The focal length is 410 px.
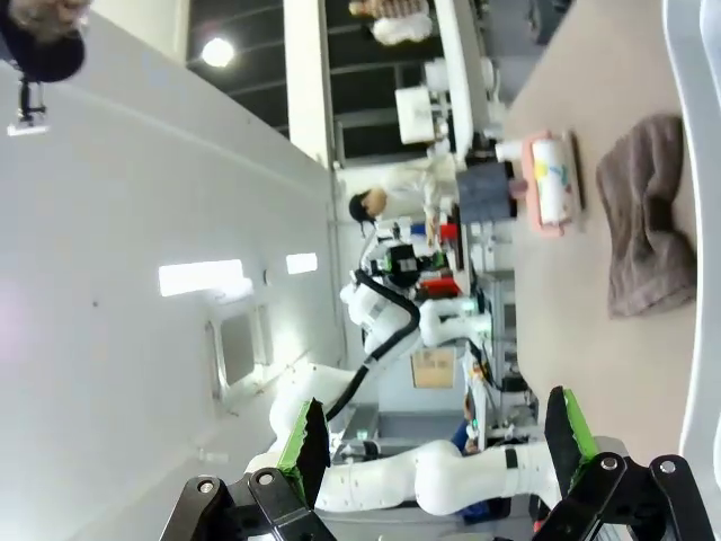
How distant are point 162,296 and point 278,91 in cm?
425.2

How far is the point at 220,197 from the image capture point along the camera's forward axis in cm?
289.2

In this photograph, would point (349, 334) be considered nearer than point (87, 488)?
No

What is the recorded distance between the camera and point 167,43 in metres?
4.963

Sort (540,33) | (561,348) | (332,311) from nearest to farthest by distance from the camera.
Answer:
1. (561,348)
2. (540,33)
3. (332,311)

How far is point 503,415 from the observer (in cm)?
219.6

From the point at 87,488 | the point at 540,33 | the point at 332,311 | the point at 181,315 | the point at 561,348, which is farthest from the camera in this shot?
the point at 332,311

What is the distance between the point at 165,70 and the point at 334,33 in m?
4.231

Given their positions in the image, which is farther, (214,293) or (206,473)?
(214,293)

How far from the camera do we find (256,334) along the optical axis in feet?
10.921

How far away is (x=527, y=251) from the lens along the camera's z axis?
2.559ft

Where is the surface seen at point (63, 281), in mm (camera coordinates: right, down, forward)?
(-1284, -7, 1503)

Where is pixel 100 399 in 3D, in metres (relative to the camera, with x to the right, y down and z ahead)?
(-1.206, 0.555, 1.647)

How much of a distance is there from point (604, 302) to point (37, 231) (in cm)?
188.3

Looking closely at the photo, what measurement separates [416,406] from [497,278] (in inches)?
142.36

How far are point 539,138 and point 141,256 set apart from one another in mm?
2115

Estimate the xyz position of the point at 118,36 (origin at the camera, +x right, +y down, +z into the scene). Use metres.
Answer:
(-1.285, -1.342, 1.693)

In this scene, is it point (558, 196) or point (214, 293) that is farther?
point (214, 293)

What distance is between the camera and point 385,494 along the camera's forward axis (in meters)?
0.760

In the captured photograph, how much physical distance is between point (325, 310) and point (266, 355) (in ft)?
5.793

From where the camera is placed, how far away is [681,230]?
0.245 metres

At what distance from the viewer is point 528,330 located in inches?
31.85

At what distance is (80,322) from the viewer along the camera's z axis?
62.36 inches
